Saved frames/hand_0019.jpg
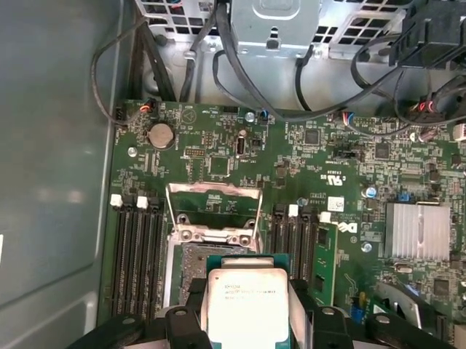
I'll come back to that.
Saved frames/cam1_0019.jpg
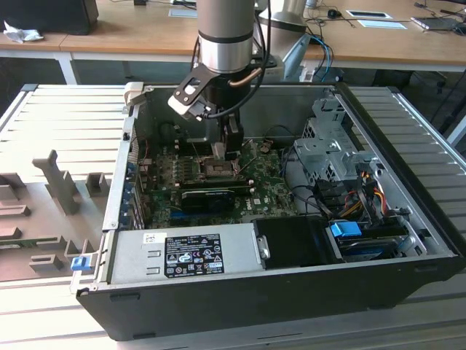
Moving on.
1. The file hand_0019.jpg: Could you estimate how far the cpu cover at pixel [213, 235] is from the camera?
224 mm
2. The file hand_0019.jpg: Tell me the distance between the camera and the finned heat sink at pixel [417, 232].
219 mm
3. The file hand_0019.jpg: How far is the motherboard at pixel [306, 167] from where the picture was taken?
235 mm
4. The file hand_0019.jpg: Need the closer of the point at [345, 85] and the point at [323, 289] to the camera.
the point at [323, 289]
